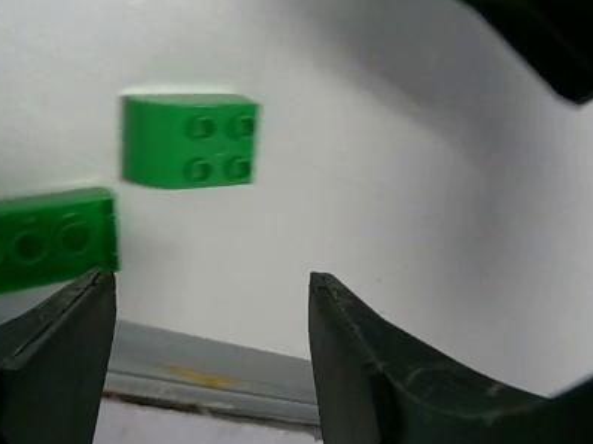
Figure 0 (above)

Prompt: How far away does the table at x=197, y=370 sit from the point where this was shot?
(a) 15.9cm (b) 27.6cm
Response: b

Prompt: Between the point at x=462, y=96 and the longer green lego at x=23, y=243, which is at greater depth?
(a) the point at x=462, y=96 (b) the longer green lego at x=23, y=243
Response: a

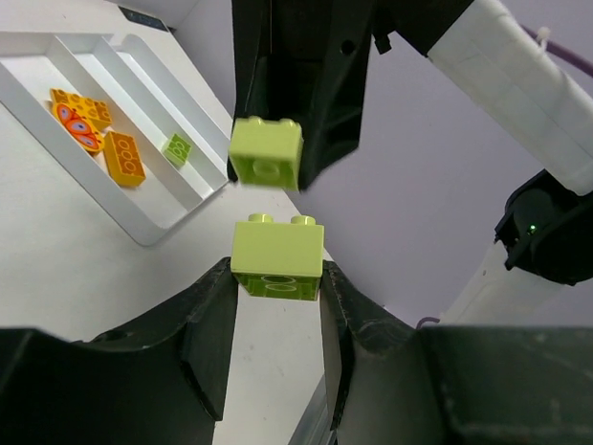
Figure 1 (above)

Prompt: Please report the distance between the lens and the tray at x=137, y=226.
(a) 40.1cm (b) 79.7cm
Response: a

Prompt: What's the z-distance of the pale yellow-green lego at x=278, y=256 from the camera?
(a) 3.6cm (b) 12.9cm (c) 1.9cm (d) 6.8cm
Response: b

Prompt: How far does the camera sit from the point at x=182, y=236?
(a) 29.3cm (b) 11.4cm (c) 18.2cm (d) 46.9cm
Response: d

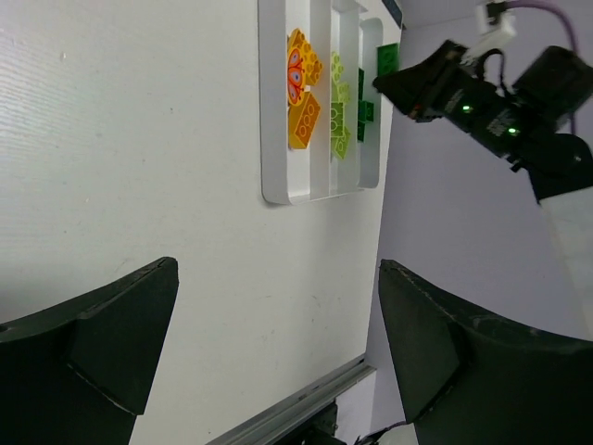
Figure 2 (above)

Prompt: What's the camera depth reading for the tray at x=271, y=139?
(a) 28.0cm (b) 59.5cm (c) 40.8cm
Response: c

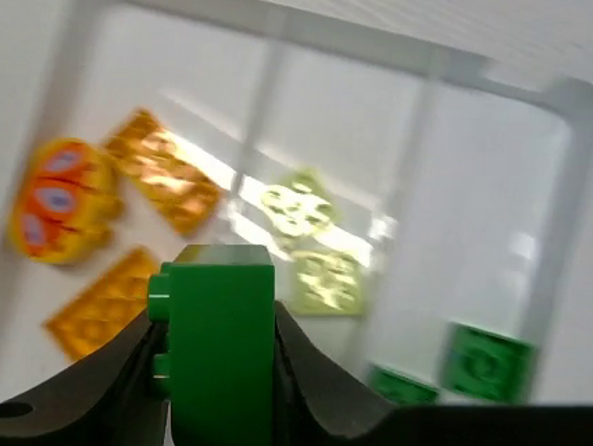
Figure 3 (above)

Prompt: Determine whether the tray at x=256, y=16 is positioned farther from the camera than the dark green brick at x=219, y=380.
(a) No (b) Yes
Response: b

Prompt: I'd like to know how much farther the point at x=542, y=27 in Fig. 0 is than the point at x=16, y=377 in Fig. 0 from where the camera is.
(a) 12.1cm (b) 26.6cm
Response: a

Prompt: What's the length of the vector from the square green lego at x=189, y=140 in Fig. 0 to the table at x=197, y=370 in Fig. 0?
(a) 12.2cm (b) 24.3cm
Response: a

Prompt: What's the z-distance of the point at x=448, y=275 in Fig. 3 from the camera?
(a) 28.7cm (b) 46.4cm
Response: a

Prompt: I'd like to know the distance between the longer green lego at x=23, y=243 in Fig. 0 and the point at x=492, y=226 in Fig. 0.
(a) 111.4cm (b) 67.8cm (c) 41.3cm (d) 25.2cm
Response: d

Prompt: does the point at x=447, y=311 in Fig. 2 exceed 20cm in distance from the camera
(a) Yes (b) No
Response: b

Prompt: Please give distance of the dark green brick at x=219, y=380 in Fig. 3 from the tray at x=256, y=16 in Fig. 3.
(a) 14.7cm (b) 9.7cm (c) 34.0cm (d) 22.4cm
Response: d

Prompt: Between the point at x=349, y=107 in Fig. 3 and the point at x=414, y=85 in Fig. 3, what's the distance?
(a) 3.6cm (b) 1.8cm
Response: a

